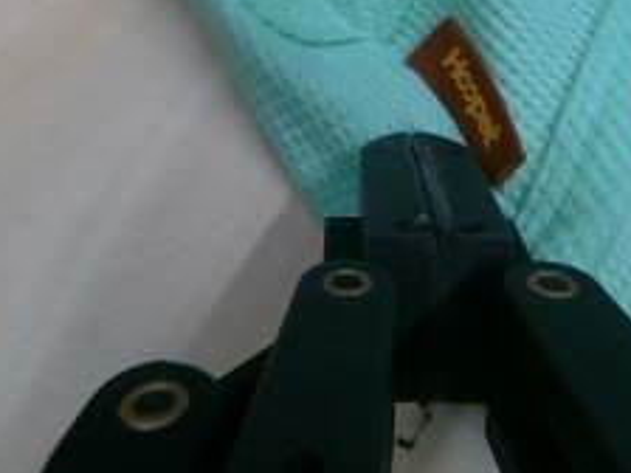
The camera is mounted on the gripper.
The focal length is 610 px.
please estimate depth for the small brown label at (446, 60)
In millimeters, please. 103 millimeters
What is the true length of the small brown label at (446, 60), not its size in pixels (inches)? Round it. 1 inch
